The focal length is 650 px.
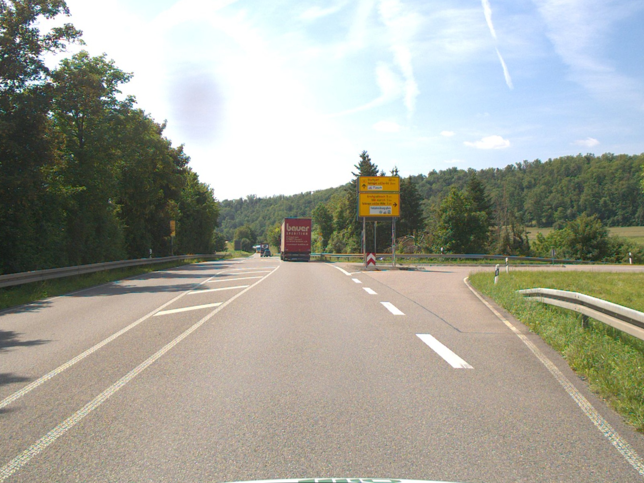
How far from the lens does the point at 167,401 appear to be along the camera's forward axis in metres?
6.17

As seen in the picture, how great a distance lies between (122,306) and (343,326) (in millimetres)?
6547

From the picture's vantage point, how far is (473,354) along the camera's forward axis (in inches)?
354

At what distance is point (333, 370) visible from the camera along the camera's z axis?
7698 millimetres

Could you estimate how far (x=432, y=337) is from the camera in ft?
34.4

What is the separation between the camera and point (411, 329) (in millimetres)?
11359

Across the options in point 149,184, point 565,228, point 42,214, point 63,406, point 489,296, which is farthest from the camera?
point 565,228

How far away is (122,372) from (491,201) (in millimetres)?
72824

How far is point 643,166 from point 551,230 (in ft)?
165

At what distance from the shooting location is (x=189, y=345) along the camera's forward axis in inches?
370

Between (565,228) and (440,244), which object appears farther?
(565,228)

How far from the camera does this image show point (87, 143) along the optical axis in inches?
1340

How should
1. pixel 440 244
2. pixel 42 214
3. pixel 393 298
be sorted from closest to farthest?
pixel 393 298 → pixel 42 214 → pixel 440 244

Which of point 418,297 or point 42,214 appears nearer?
point 418,297

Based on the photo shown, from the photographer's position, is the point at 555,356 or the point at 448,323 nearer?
the point at 555,356

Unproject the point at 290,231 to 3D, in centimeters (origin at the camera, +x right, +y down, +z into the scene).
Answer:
(-288, -91, 6028)

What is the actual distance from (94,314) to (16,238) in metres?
10.9

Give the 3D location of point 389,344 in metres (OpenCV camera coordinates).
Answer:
(1.01, 1.48, 9.82)

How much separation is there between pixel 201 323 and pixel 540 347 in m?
5.98

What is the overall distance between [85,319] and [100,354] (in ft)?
15.6

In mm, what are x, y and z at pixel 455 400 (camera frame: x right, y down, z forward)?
(1266, 1443, 6203)

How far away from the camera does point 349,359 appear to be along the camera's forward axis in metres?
8.51

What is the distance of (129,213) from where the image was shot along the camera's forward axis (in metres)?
43.6
